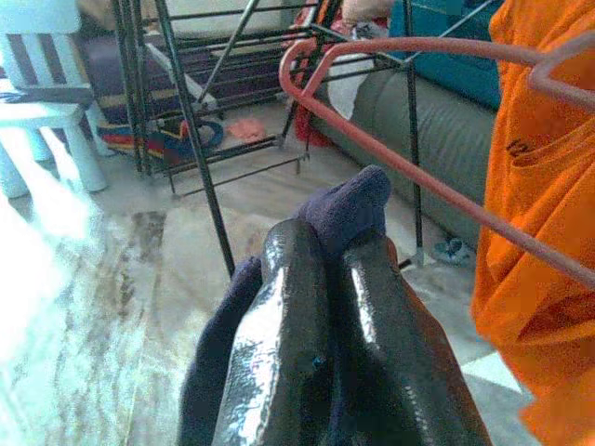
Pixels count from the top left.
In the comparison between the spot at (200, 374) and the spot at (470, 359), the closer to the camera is the spot at (200, 374).
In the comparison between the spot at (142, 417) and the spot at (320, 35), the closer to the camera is the spot at (142, 417).
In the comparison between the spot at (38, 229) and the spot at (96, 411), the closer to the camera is the spot at (96, 411).
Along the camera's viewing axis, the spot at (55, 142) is 137.6cm out.
